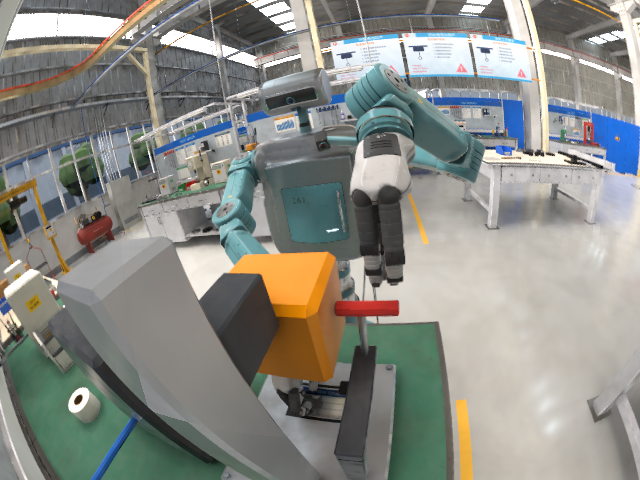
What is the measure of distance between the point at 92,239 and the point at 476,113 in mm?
10279

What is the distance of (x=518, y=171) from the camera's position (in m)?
2.179

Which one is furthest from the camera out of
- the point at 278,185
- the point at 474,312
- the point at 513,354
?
the point at 474,312

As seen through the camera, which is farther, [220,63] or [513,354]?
[220,63]

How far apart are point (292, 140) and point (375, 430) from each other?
2.449 ft

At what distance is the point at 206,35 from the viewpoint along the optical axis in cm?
899.6

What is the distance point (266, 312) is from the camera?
198 millimetres

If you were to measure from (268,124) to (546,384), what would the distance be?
156.88 inches

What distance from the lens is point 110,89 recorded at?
5.111 metres

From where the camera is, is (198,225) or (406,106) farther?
(198,225)

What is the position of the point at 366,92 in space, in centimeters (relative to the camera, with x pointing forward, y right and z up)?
(26.1, 5.5, 17.5)

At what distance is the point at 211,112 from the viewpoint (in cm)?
1051.1

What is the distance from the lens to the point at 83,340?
7.89 inches

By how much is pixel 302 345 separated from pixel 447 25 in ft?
64.297

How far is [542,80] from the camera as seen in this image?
2969mm

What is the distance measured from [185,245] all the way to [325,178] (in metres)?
3.819

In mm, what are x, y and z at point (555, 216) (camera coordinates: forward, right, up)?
(2486, 3367, 336)

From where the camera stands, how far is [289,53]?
43.826ft

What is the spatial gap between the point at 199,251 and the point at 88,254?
459.4 cm

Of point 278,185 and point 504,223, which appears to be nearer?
point 278,185

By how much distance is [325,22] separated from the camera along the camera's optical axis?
12.218 meters

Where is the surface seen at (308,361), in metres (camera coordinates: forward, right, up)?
(0.239, -0.012, -0.125)

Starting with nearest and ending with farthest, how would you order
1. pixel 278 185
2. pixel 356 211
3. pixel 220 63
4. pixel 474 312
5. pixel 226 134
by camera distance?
pixel 356 211, pixel 278 185, pixel 474 312, pixel 226 134, pixel 220 63
